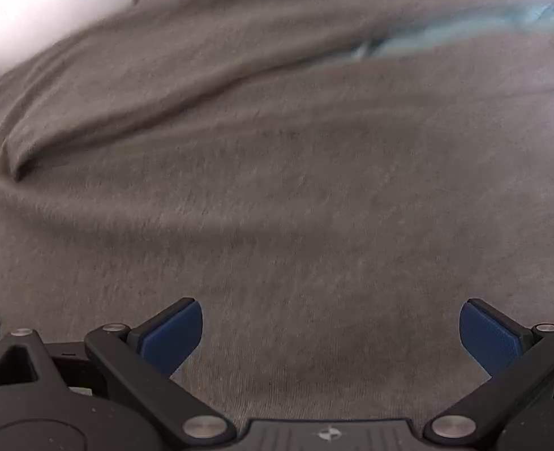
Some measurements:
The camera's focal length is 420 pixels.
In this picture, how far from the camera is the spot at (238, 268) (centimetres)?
That's 24.3cm.

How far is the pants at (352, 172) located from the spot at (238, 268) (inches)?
approx 3.5in

